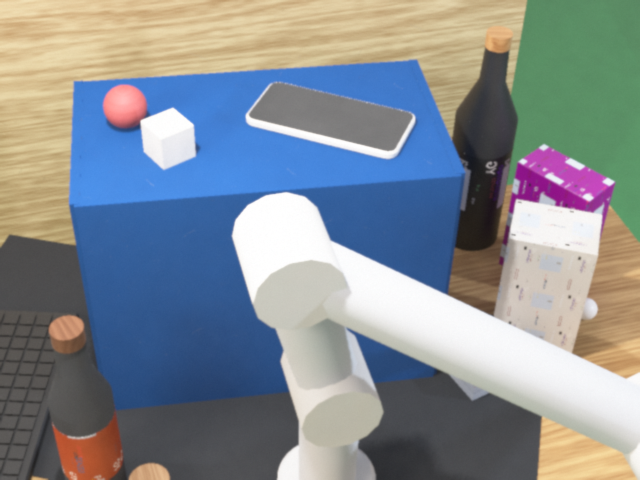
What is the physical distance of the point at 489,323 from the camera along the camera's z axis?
836 millimetres

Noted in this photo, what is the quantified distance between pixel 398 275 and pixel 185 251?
256 mm

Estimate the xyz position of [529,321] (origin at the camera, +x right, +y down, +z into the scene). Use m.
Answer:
(0.239, 0.093, 1.180)

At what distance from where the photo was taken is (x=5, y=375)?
114.7 cm

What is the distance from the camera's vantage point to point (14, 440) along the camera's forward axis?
1.08 meters

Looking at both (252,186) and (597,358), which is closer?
(252,186)

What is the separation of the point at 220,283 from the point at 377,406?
0.715 feet

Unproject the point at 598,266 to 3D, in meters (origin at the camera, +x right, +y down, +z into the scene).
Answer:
(0.359, 0.034, 1.331)

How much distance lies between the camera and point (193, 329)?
1071 mm

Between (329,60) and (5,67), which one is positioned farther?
(329,60)

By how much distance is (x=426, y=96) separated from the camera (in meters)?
1.09

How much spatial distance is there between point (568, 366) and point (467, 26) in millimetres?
860

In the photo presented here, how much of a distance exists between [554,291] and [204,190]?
420mm

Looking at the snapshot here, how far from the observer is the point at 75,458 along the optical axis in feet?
3.24

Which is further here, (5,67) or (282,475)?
(5,67)

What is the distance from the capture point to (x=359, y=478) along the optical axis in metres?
1.03

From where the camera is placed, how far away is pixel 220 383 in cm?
113.3
